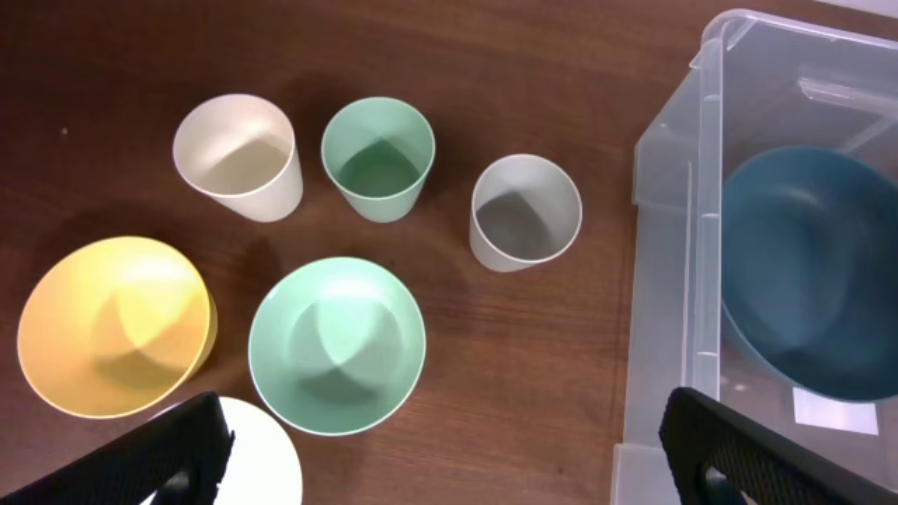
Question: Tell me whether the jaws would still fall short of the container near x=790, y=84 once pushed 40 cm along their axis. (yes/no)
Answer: No

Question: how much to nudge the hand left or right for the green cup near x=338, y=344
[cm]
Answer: left by 8.7

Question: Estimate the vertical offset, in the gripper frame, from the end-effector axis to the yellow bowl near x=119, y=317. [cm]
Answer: down by 12.4

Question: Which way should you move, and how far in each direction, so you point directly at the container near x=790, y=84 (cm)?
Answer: right by 25.7, up by 3.7

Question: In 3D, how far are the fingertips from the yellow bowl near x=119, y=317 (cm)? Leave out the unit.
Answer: 35.5

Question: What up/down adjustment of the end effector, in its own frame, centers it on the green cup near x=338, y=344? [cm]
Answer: down by 14.8

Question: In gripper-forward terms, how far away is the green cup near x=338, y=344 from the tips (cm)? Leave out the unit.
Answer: 21.7

